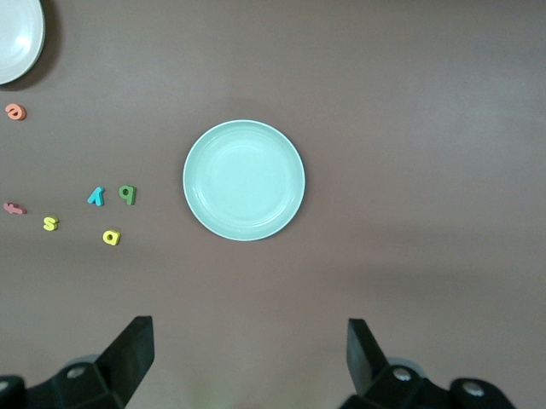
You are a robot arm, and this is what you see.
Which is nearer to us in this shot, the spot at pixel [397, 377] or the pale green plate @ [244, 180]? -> The spot at pixel [397, 377], by the look of it.
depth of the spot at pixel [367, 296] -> Around 59.6 cm.
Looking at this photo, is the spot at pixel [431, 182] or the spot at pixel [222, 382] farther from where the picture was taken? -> the spot at pixel [222, 382]
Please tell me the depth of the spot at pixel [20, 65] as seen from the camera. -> I'd estimate 52.1 cm.
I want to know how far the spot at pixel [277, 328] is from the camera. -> It's about 61.3 cm away.
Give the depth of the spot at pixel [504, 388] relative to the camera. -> The spot at pixel [504, 388] sits about 62.0 cm away.
